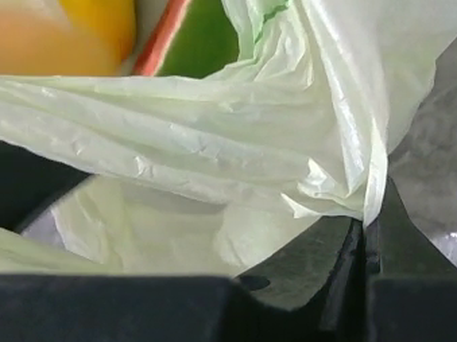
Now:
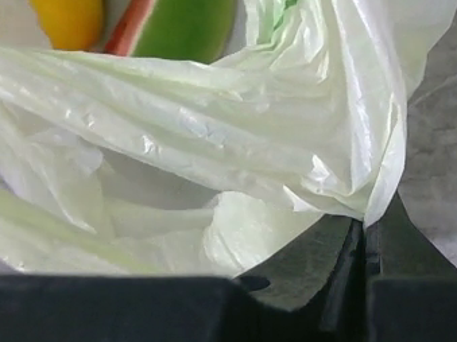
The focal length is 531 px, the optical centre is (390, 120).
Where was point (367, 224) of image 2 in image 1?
on the gripper
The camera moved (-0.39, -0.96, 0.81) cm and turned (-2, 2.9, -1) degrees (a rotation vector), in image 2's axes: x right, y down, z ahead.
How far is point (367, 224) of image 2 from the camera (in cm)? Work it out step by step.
Same point in image 1: it moves with the camera, so can't triangulate
Depth by eye ≈ 10.6 cm
